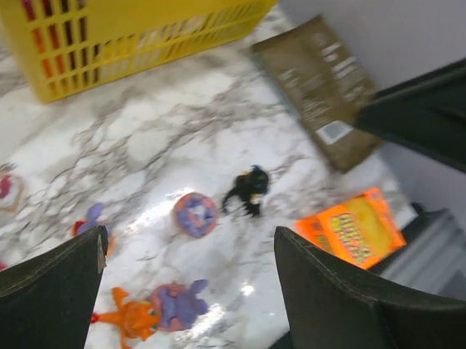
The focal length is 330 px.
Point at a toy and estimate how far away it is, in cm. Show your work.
Position in the image: (194, 211)
Edge pixels: (175, 204), (215, 224)
Size in pixels = sqrt((215 - 175)^2 + (224 - 204)^2) = 45 px
True size: about 6.1 cm
Distance from the camera = focal length * true size / size in pixels = 330 * 6.1 / 45 = 44.7 cm
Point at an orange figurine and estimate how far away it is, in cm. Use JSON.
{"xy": [136, 318], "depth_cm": 34.9}
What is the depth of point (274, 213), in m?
0.51
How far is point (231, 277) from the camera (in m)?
0.46
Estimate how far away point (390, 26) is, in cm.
55.1
